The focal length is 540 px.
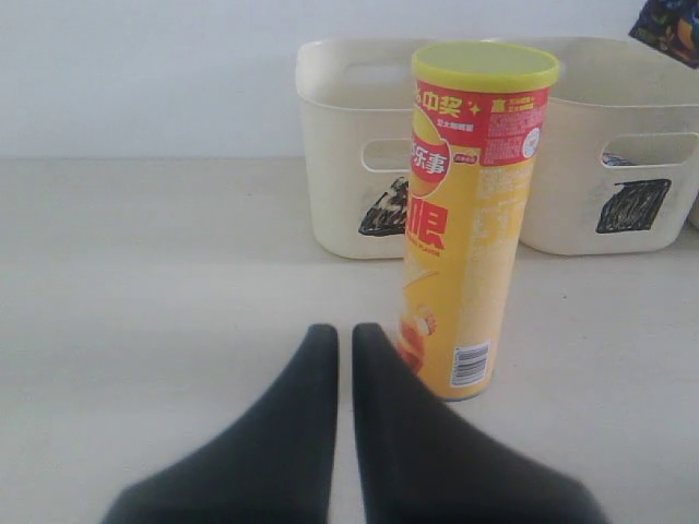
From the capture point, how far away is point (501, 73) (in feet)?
0.75

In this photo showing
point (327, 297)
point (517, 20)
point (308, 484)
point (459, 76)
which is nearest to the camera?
point (308, 484)

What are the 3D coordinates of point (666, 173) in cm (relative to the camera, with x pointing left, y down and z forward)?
(-25.4, -5.2, 43.3)

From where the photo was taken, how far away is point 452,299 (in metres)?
0.30

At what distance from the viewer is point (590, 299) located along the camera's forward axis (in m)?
0.44

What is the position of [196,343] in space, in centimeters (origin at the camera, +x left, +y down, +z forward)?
(11.0, 7.6, 39.1)

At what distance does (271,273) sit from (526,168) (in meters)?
0.26

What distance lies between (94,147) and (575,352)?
586 millimetres

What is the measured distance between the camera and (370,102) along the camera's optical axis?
0.64 m

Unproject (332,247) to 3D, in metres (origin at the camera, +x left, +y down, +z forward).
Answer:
(0.014, 0.008, 0.481)

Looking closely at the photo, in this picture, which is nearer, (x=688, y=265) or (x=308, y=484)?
(x=308, y=484)

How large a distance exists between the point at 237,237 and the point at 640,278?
14.25 inches

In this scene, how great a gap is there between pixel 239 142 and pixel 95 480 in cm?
45.2

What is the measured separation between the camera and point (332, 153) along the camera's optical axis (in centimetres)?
42.1

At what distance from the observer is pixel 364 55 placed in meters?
0.60

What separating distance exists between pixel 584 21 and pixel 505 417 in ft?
1.56

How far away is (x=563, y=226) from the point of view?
1.529ft

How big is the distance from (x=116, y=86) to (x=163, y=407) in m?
0.43

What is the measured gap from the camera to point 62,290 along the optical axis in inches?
17.50

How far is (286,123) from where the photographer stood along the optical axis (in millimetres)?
661

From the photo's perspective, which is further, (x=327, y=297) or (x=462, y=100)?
(x=327, y=297)

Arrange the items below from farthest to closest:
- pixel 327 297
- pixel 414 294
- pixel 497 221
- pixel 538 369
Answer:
1. pixel 327 297
2. pixel 538 369
3. pixel 414 294
4. pixel 497 221
